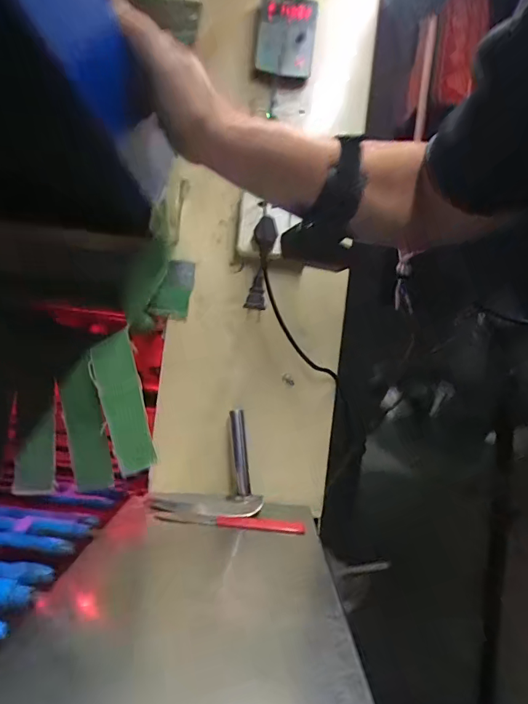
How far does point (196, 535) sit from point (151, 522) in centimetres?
5.3

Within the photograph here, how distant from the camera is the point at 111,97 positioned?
366 mm

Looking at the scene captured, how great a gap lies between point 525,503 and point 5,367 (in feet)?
3.588

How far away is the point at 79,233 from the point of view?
0.570 metres

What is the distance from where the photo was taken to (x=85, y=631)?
1.497ft

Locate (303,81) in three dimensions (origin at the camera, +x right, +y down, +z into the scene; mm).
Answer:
(53, -369, 607)

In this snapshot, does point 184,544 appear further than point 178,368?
No

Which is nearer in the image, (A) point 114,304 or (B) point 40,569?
(B) point 40,569

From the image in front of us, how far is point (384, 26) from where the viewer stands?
575 millimetres

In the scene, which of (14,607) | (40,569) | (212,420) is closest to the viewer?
(14,607)

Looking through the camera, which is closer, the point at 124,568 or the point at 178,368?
the point at 124,568

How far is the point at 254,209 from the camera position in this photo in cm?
55.0

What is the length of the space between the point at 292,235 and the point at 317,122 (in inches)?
13.26

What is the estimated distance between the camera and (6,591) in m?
0.385

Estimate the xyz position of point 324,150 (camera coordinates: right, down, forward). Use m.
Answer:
(0.053, -0.177, 0.390)

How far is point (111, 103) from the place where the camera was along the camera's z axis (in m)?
0.379

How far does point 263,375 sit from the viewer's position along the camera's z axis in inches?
24.17

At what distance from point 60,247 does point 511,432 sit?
990 millimetres

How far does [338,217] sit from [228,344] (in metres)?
0.239

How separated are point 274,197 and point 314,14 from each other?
34.6 cm

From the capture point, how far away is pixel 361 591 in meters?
1.060

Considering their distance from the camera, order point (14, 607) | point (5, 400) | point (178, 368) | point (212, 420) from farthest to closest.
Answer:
point (5, 400) → point (212, 420) → point (178, 368) → point (14, 607)

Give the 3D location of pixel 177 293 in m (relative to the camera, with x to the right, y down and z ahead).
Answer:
(-0.109, -0.074, 0.563)
